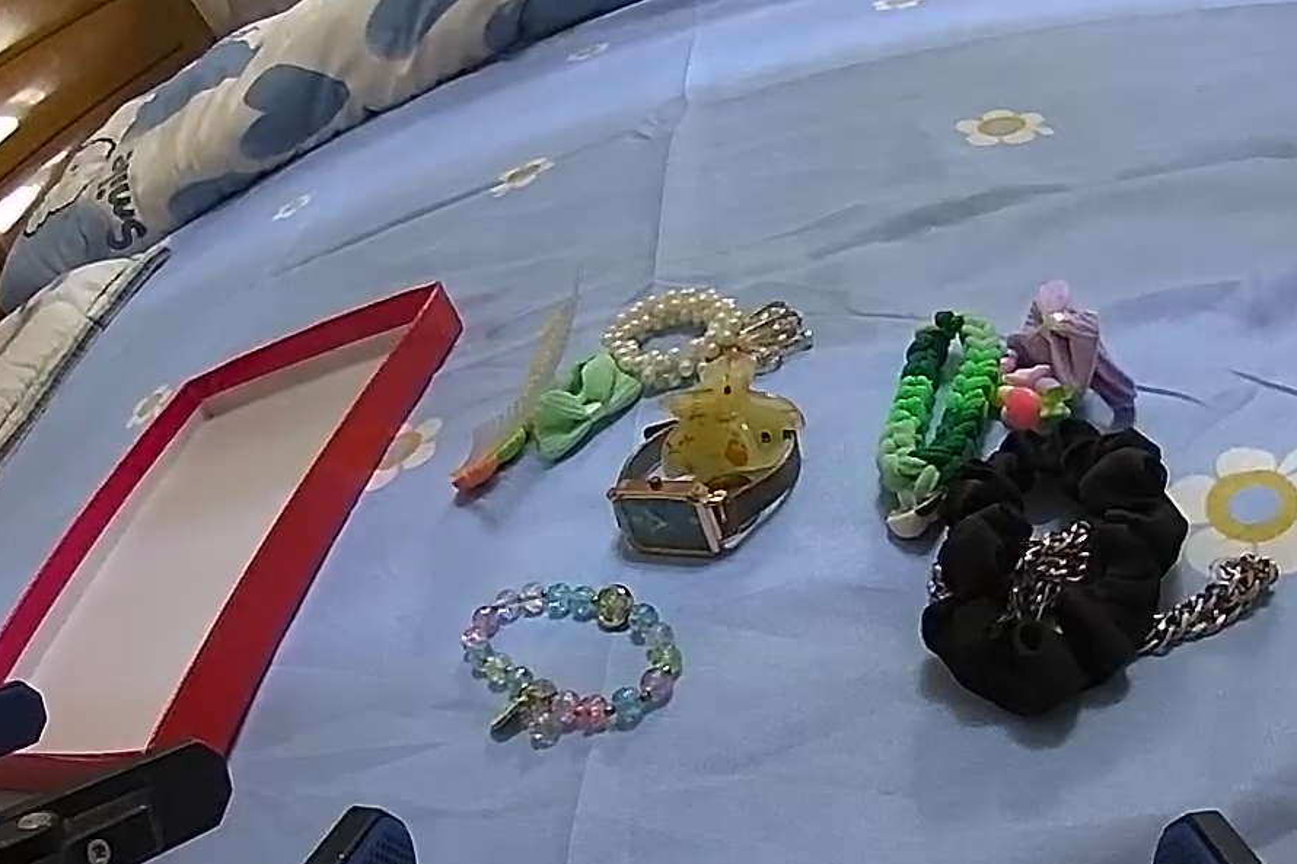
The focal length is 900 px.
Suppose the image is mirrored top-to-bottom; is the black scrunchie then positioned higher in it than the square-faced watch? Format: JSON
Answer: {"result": "yes"}
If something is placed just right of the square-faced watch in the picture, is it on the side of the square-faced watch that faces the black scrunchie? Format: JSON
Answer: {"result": "yes"}
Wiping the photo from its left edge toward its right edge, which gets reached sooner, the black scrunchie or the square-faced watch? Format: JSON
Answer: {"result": "the square-faced watch"}
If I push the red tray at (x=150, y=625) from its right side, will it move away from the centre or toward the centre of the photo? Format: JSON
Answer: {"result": "away from the centre"}
